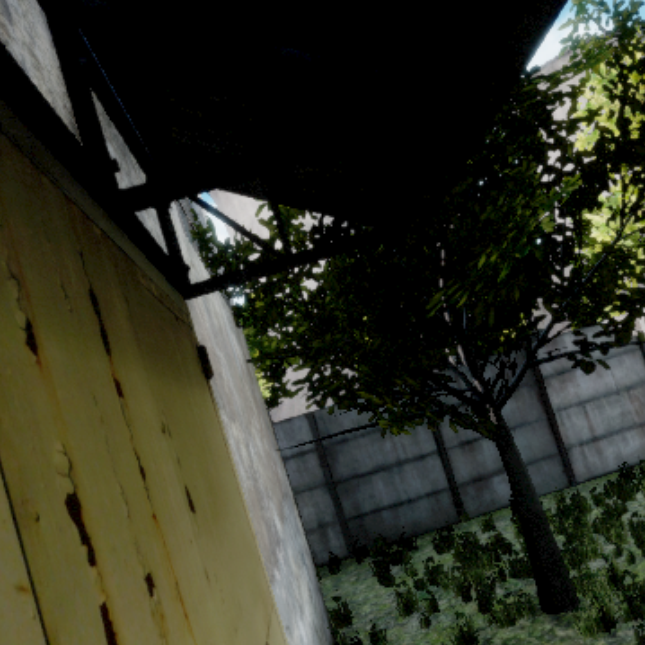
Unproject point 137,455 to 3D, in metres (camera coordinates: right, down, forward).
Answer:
(-0.52, 0.38, 1.58)

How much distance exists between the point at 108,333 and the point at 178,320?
1419 mm

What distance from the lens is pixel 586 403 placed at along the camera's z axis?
47.9 ft

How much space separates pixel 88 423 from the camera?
1.30 m

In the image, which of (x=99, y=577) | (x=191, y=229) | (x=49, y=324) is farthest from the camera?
(x=191, y=229)

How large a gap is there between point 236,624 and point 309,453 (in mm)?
12189

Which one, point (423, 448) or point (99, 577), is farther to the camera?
point (423, 448)

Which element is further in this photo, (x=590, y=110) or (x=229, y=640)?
(x=590, y=110)

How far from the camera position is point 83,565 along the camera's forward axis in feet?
3.37

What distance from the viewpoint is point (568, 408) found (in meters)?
14.5

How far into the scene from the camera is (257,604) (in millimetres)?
2713

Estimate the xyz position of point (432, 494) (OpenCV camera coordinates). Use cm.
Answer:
(271, 435, 1399)

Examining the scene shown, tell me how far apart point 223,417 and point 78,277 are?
96.4 inches

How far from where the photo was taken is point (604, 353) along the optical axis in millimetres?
7097

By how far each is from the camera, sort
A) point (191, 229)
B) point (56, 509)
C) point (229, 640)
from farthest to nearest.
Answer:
point (191, 229), point (229, 640), point (56, 509)

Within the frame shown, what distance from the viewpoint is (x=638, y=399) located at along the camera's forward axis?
14656mm

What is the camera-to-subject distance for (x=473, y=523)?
13457mm

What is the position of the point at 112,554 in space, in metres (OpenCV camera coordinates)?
(-0.45, 0.50, 1.18)

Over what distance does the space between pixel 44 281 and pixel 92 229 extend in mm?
646

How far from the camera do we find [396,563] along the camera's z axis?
11.8 meters

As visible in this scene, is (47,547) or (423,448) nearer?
(47,547)

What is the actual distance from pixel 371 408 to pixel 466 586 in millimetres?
3196

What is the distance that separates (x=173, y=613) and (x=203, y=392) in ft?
5.94
